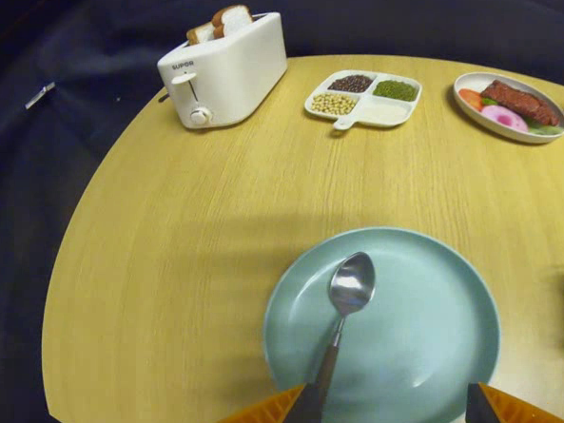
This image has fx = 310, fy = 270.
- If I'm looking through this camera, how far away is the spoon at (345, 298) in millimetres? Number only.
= 268
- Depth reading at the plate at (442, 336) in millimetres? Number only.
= 226
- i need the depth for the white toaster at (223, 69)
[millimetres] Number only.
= 385
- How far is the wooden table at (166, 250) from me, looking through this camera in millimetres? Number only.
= 368
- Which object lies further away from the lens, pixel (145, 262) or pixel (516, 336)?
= pixel (145, 262)
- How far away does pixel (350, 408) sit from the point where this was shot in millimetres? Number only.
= 206
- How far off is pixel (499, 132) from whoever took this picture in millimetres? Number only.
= 363
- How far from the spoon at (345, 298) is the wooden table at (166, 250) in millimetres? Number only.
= 229
